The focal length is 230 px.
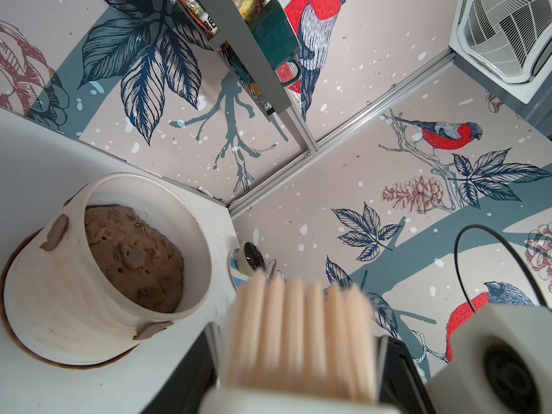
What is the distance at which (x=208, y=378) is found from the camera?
7.5cm

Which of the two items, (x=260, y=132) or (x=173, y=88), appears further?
(x=260, y=132)

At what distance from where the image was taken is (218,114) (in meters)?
0.661

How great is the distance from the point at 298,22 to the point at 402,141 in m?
0.490

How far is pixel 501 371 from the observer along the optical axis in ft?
0.249

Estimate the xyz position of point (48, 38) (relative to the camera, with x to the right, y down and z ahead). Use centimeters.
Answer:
(-39.2, -27.3, 39.5)

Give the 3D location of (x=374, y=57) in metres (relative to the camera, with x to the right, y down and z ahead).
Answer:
(0.293, -0.418, 0.685)

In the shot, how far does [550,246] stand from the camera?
0.570 m

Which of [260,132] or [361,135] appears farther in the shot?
[361,135]

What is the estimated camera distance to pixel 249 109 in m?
0.685

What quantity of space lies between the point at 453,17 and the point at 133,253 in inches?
39.28

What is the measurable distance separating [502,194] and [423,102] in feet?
1.172

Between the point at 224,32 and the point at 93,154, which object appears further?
the point at 93,154

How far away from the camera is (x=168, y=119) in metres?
0.613

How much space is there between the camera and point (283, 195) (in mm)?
939

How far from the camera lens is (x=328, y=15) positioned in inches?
21.40

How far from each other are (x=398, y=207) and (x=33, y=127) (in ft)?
2.979

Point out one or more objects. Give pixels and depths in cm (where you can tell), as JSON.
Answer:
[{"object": "white brush", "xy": [297, 330]}, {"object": "ceramic pot", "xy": [67, 293], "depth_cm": 23.4}]
